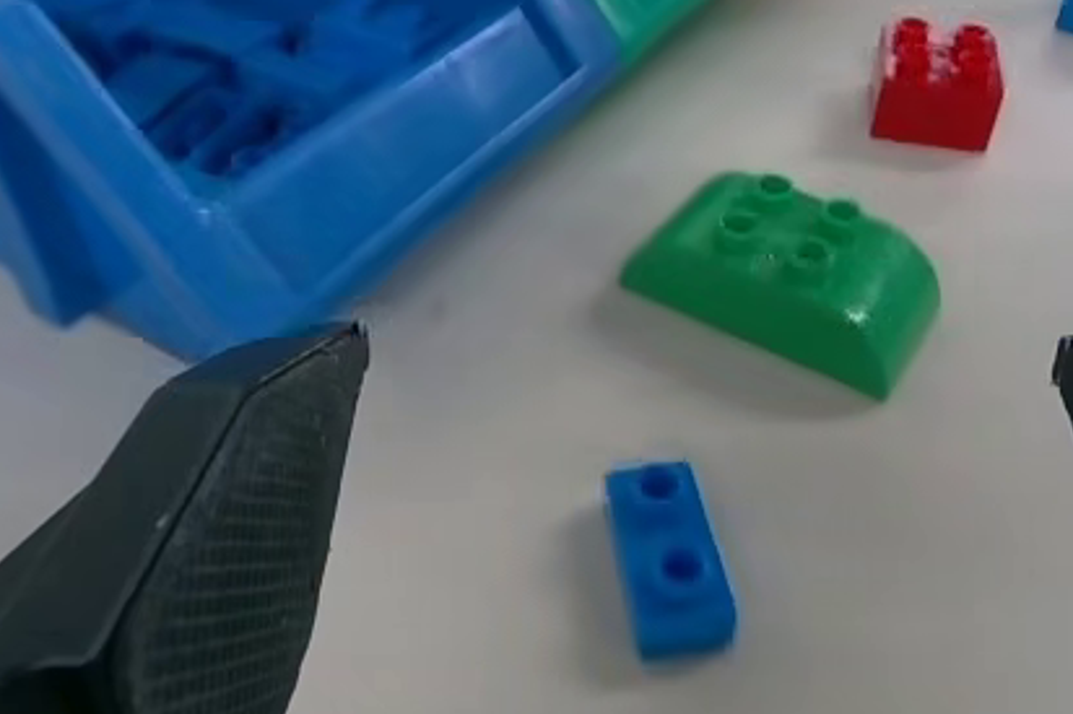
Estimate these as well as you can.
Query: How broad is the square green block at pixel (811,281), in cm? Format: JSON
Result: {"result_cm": 3.5}
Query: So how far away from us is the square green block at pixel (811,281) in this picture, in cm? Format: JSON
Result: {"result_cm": 21.2}
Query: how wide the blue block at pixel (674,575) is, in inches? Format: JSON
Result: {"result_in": 0.7}
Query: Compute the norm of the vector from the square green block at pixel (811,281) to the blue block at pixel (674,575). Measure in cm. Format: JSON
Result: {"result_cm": 6.9}
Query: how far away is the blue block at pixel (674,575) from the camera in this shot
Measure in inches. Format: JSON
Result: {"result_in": 6.9}
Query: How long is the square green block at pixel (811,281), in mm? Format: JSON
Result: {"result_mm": 61}
